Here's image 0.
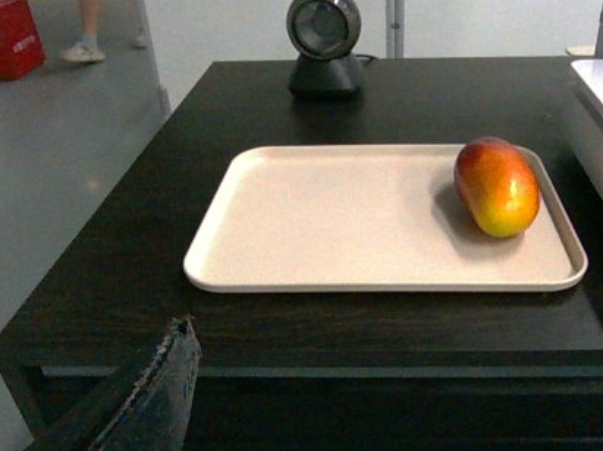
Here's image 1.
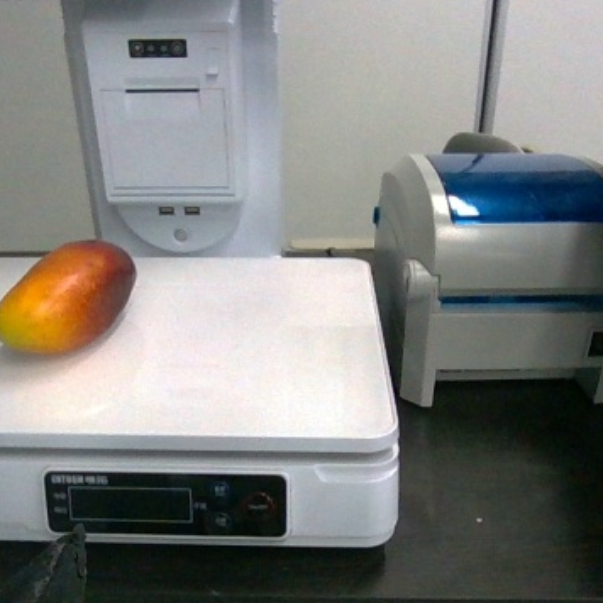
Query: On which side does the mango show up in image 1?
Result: Left.
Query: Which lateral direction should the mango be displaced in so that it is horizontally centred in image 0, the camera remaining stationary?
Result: Left.
